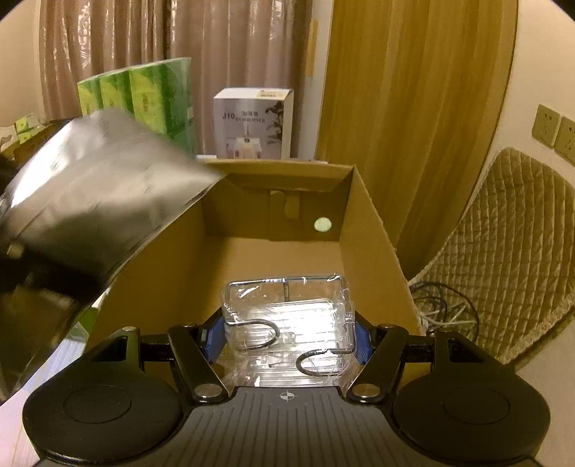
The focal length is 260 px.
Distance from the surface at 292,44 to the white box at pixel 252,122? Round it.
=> About 98 cm, straight-line.
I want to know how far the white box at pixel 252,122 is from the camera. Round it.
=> It's roughly 44 cm from the lens.
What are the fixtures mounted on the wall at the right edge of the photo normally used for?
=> They appear to be wall outlets or switches, which are normally used to supply or control electrical power.
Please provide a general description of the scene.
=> A black gripper is positioned around a clear plastic container in front of an open brown cardboard box. A blurred, shiny silver object fills part of the left side, while packages and a curtain are visible in the background. A woven chair and some dark cables can be seen on the right.
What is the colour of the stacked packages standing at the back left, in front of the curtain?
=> The stacked packages are green.
